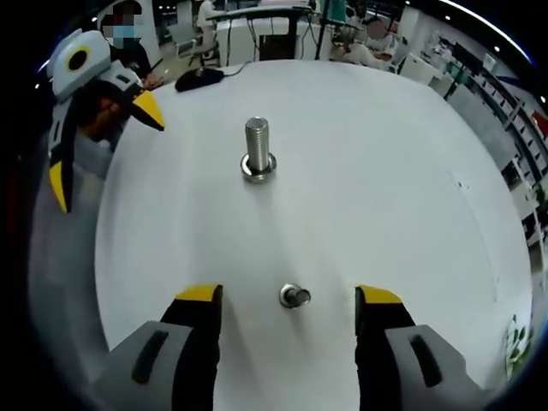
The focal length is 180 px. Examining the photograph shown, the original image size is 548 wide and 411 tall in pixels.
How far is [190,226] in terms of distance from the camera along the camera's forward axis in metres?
0.162

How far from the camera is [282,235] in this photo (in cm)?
16.4

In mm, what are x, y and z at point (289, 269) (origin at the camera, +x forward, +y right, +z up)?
(150, 8, -52)

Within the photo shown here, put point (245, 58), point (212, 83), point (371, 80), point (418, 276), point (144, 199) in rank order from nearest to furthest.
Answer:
point (418, 276) → point (144, 199) → point (212, 83) → point (371, 80) → point (245, 58)

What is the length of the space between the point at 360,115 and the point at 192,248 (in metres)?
0.319

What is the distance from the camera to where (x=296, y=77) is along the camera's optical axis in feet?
1.041

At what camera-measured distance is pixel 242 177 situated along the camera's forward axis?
190 mm

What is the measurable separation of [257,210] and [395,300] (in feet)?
0.456

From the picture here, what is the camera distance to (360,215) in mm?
177

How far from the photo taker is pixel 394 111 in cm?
29.1

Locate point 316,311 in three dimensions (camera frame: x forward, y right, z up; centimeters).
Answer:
(13.4, 3.0, -8.6)

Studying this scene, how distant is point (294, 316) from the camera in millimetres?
132

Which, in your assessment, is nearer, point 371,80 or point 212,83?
point 212,83

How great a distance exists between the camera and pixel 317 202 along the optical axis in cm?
18.1

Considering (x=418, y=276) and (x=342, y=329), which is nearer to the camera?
(x=342, y=329)

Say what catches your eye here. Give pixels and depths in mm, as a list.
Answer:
- small bolt (294,296): 128 mm

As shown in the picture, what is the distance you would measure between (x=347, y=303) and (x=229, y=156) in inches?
7.88

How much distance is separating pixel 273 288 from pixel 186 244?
0.091m
